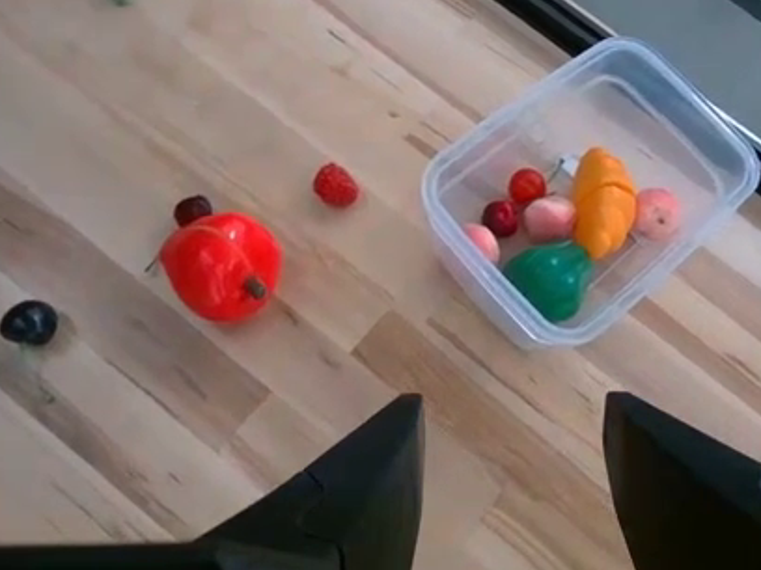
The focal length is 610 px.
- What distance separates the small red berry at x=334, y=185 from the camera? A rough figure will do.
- 37 centimetres
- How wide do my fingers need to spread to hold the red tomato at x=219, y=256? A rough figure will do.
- 6 centimetres
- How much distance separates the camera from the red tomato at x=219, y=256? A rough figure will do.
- 31 centimetres
